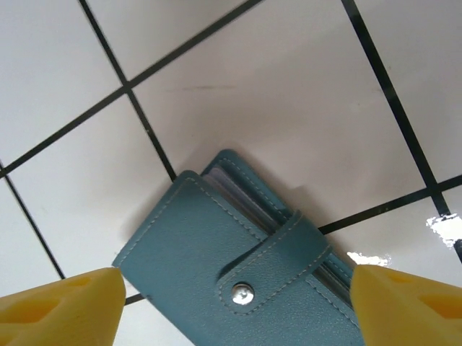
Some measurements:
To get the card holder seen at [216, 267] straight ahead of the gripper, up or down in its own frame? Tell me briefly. It's down.
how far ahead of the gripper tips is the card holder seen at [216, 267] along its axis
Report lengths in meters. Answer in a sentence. Measured along the approach axis, the fingertips are short of the card holder seen at [216, 267] by 0.028 m.
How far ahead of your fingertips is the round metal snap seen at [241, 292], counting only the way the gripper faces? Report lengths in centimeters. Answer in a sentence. For the fingertips to be even with the round metal snap seen at [241, 292], the arm must advance 2.0 cm.
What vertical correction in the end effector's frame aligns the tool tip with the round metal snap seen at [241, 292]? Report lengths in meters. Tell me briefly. It's 0.028 m down.
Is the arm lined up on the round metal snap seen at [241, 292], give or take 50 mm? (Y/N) Y.
